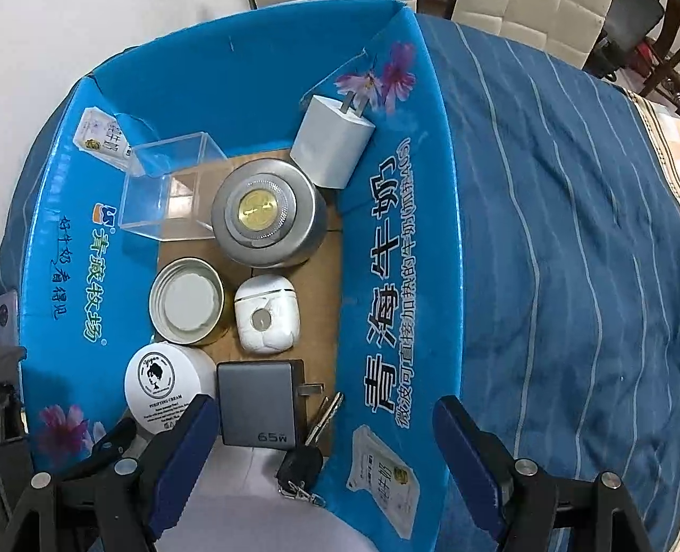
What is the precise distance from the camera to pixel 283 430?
18.7 cm

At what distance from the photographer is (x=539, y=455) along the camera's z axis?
198 mm

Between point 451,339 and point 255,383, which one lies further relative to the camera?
point 255,383

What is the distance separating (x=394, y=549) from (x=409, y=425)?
72 mm

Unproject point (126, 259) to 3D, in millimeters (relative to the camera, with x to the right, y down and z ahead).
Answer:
(-169, -17, 221)

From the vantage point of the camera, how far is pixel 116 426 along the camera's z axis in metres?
0.183

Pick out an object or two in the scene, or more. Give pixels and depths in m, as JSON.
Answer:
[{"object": "car key", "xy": [299, 465], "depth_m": 0.183}, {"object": "round shaver", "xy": [265, 212], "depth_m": 0.189}, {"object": "grey charger", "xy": [257, 404], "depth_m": 0.191}, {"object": "cream jar", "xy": [157, 384], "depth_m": 0.190}, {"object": "blue box", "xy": [232, 84], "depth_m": 0.208}]

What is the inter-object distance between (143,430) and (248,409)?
0.323 ft

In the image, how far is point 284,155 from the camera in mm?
254

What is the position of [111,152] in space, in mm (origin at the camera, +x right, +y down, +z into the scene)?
(-181, -106, 204)

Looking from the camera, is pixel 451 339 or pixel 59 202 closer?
pixel 451 339

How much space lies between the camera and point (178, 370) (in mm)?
193

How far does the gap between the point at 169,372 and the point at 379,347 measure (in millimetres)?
140

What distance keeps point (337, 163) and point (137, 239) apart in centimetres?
17.2

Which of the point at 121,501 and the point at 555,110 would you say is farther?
the point at 555,110

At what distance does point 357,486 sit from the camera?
0.178m

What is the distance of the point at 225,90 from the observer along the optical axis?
8.34 inches

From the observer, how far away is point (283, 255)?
0.194 m
